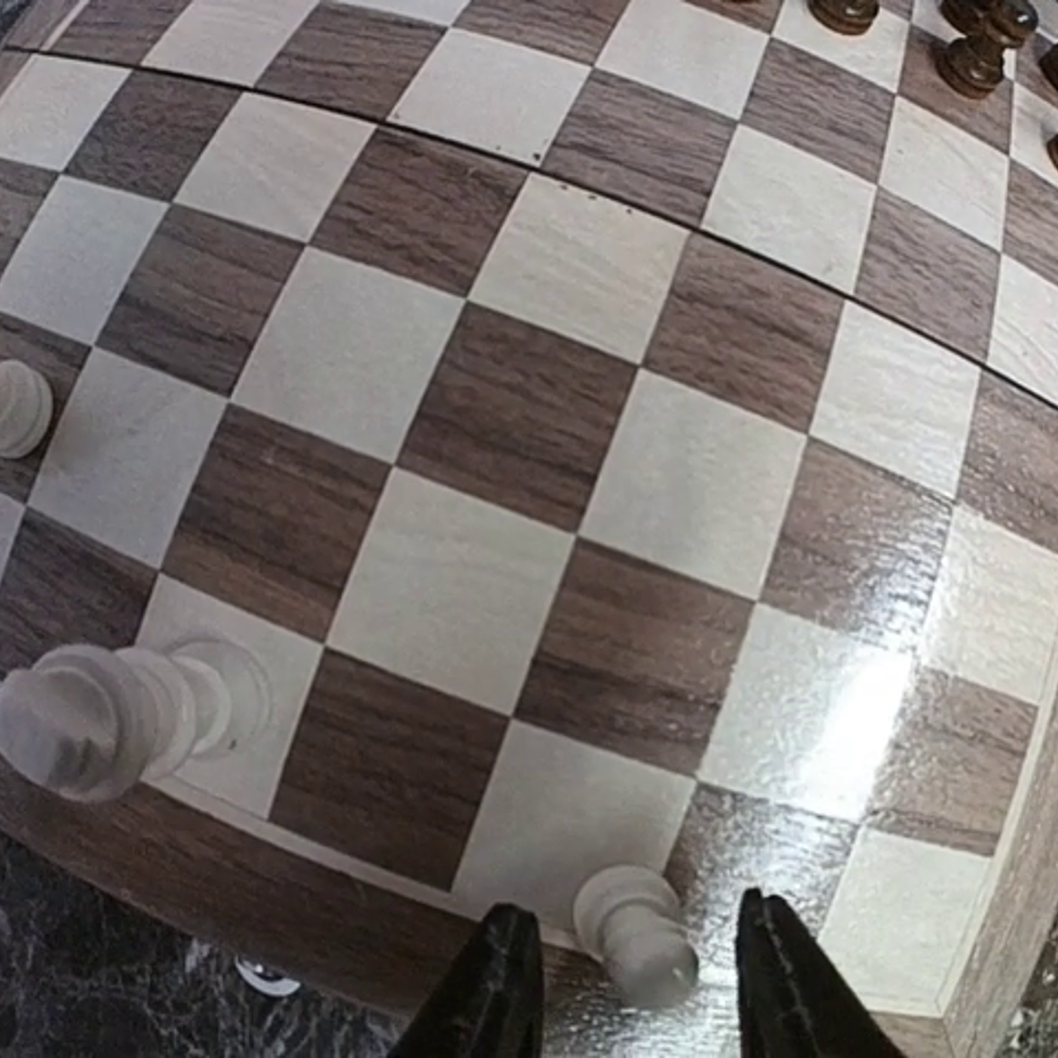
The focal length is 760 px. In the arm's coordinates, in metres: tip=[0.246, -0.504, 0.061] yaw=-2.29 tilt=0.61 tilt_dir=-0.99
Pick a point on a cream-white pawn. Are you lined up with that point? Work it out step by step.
Cream-white pawn: pixel (638, 933)
Where the gripper would land if lowered vertically: (631, 917)
Offset right in the image ≈ 0.001 m
Offset up in the image ≈ -0.003 m
Image right, in the arm's axes = (cos(yaw), sin(yaw)) = (cos(-2.29), sin(-2.29)) = (-0.659, -0.752)
Image up, in the arm's axes = (-sin(yaw), cos(yaw)) = (0.752, -0.659)
Move = offset right · image right + offset up · image up = 0.001 · (-0.659, -0.752) + (-0.003) · (0.752, -0.659) = (-0.003, 0.001) m
Target = tip + move = (0.246, -0.504) + (-0.003, 0.001) = (0.243, -0.503) m
Length of the move = √((-0.003)² + 0.001²) = 0.003 m
Lined up (within 0.02 m)? 0.003 < 0.02, so yes
